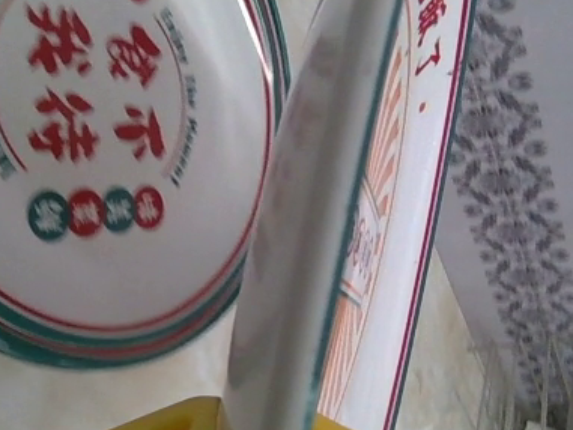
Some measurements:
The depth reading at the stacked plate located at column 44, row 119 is 18.1 centimeters.
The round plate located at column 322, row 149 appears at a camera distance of 6.1 centimeters.
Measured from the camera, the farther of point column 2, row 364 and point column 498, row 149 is point column 498, row 149.
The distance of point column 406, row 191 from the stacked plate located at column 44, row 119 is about 11.3 centimeters.
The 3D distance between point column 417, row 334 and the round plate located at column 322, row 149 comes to 46.7 centimeters.
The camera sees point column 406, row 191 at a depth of 16.9 centimeters.
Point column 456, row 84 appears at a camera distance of 17.2 centimeters.
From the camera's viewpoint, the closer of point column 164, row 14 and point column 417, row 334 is point column 164, row 14.
